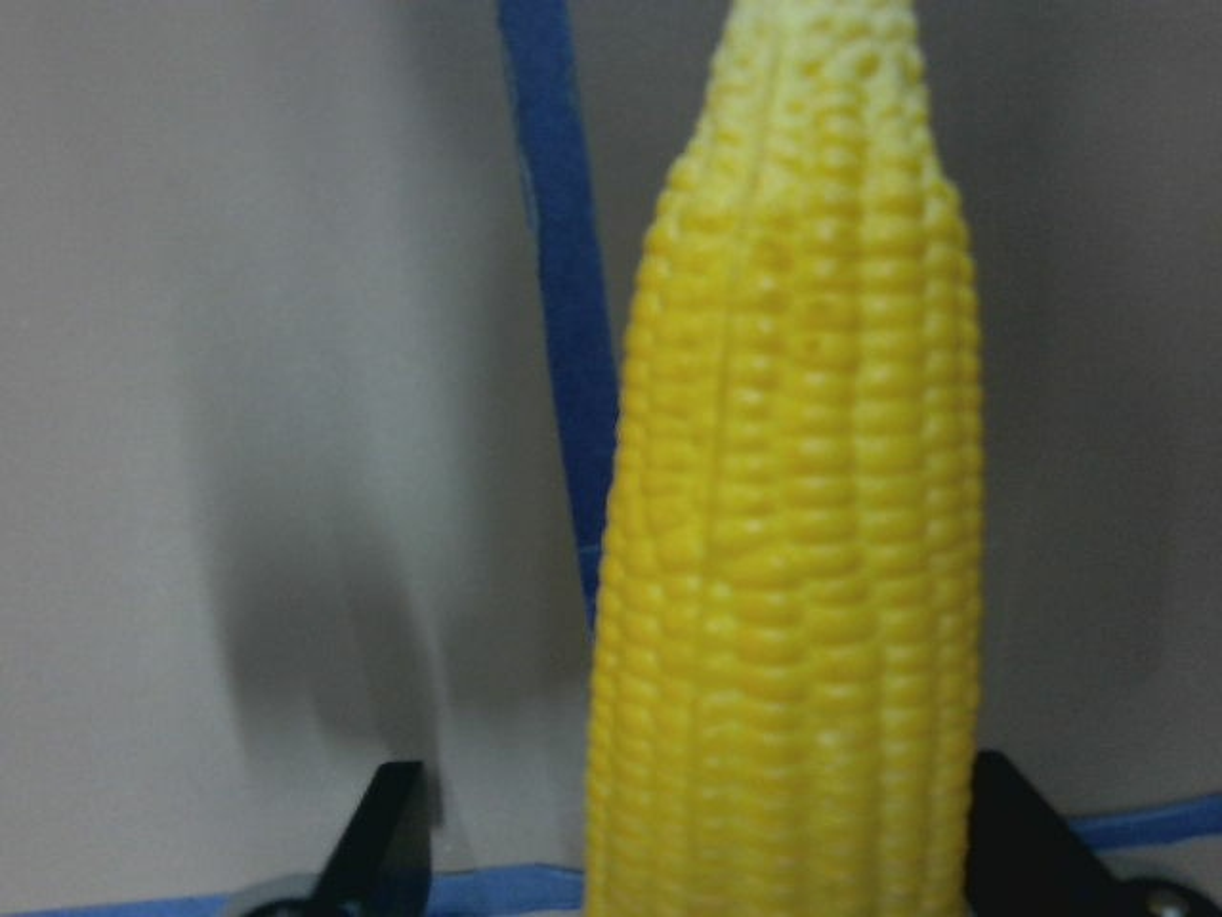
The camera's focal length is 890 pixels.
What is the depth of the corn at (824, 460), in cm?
10.7
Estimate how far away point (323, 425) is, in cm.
14.0
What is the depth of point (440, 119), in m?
0.13
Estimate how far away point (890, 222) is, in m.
0.10
